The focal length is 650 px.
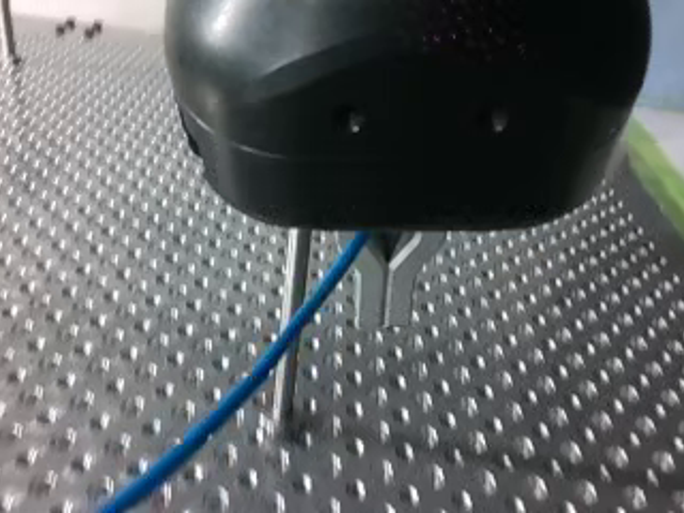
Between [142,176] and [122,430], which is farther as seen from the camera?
[142,176]

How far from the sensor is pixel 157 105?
54.4 centimetres

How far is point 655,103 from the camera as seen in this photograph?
80.3 cm

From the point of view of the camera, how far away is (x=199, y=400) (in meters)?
0.266

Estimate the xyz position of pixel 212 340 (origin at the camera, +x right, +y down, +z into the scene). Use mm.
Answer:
(-60, 39, 299)

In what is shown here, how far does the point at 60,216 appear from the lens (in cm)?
37.7

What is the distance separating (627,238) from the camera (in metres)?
0.445

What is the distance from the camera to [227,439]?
251 millimetres

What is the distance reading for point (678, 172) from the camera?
56.9cm

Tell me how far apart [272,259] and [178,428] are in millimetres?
134

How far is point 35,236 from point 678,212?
1.449 ft

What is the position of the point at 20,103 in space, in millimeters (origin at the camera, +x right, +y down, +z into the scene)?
(-252, -119, 512)

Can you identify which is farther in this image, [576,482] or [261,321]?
[261,321]

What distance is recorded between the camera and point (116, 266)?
0.341 meters

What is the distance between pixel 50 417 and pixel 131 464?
1.65 inches

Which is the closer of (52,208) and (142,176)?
(52,208)

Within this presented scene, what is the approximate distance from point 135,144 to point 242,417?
280 millimetres

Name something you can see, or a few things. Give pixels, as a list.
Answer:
- thin post (291, 319)
